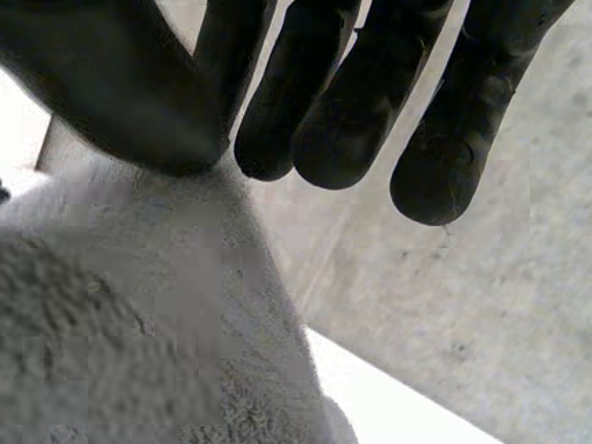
<question>How far away does the point at x=461, y=21 sit from the point where this was shot (millimeters)?</question>
<answer>692 mm.</answer>
<question>Distance between the point at x=509, y=248 and the point at x=345, y=313 please
Use millimeters.</question>
<answer>226 mm.</answer>
<question>Of the point at x=345, y=313 and the point at x=559, y=104, which one is farther from the camera?</question>
<answer>The point at x=345, y=313.</answer>
<question>How far is the point at x=523, y=309 from me, looking through this camera (millimeters)?</question>
<answer>664 mm.</answer>
<question>How far away does the point at x=349, y=345 sit from the point where this was shot (millimeters)?</question>
<answer>747 mm.</answer>
